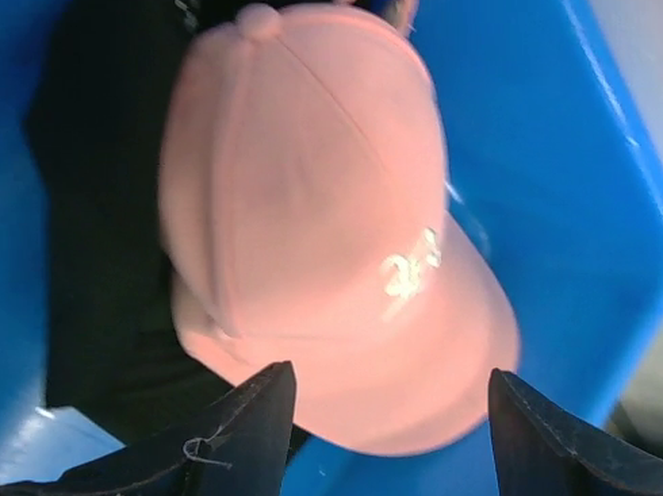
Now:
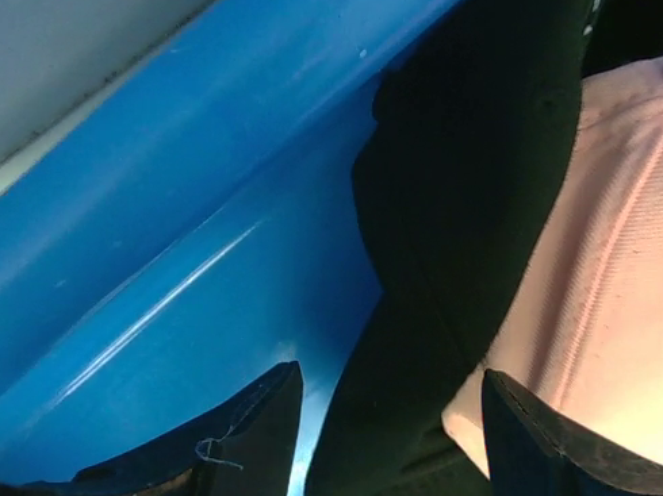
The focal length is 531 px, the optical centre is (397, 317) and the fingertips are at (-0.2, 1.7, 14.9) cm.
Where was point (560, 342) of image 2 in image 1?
[218, 242]
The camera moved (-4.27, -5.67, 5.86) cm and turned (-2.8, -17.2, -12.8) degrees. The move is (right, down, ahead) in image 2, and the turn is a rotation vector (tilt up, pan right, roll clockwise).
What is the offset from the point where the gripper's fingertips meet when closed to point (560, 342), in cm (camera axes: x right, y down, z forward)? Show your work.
Match in image 1: (218, 242)
Lens distortion: small
Corrected for the turn = (218, 242) rotated by (2.8, 17.2, 12.8) degrees = (404, 200)
Parallax in x = 404 - 560 = -156 px
Pixels from centre = 404 - 397 = 7 px
Depth = (focal length * move right - pixels from centre * move ahead) / parallax = (531 * (-4.27) - 7 * 5.86) / (-156) = (-2267.37 - 41.02) / (-156) = -2308.39 / (-156) = 14.8 cm
Right of the camera = (x - centre x) * depth / focal length = (560 - 397) * 14.8 / 531 = 4.5 cm
Down from the camera = (y - centre y) * depth / focal length = (342 - 317) * 14.8 / 531 = 0.7 cm
Offset = (right, down, depth) - fingertips = (4.5, 0.7, 14.8) - (-0.2, 1.7, 14.9) = (4.7, -1.0, -0.1) cm
Between the fingers? maybe
